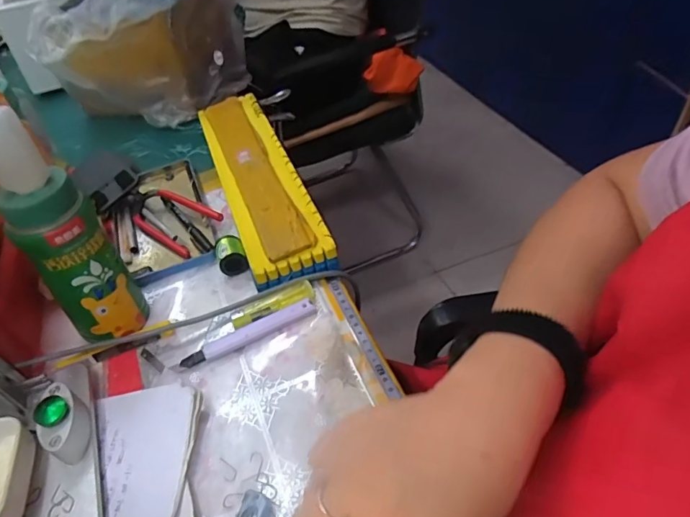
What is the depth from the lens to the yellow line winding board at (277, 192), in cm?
52.8
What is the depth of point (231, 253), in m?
0.45
